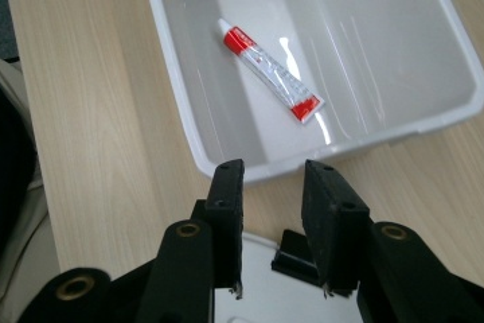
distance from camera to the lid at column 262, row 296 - 24.1 cm.
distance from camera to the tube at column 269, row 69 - 30.2 cm.
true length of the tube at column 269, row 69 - 14.0 cm.
